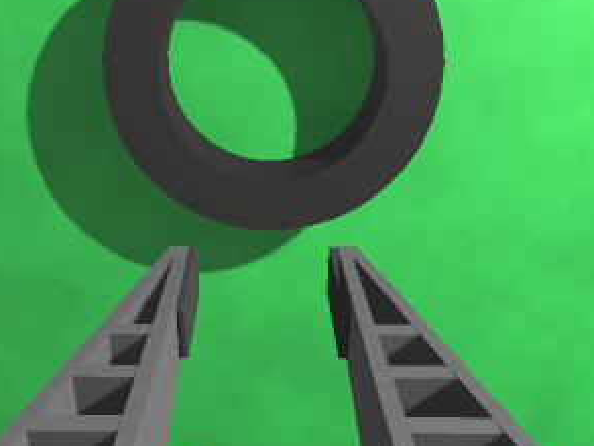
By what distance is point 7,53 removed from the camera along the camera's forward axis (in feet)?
0.700

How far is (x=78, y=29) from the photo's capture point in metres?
0.212

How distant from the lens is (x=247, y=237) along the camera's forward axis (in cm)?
25.1

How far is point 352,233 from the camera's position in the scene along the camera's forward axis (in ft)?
0.831

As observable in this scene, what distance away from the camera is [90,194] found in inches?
9.40

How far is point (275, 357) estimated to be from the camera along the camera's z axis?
277 millimetres
